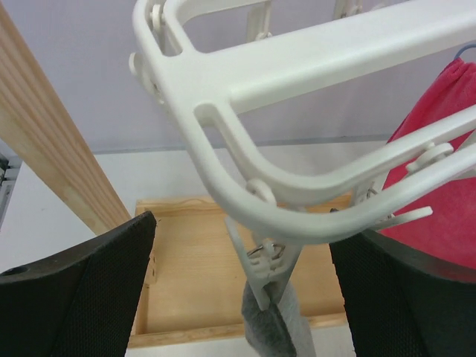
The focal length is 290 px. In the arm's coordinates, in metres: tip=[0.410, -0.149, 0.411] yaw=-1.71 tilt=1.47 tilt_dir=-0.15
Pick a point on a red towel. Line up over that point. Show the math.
Red towel: at (445, 234)
Going straight down, the gripper lands at: (220, 324)
Error right in the image ~ 0.325 m
Error up in the image ~ 0.103 m
Image right, in the arm's axes = (cos(yaw), sin(yaw)) = (cos(-1.71), sin(-1.71)) = (-0.139, -0.990)
Image up, in the arm's axes = (-sin(yaw), cos(yaw)) = (0.990, -0.139)
Move = error right * image right + error up * image up = 0.325 * (-0.139, -0.990) + 0.103 * (0.990, -0.139) = (0.057, -0.336) m
New position = tip + move = (0.410, -0.149) + (0.057, -0.336) = (0.467, -0.485) m
Distance to move = sqrt(0.057**2 + (-0.336)**2) = 0.341 m
Already lined up (within 0.02 m)? 0.341 >= 0.02, so no
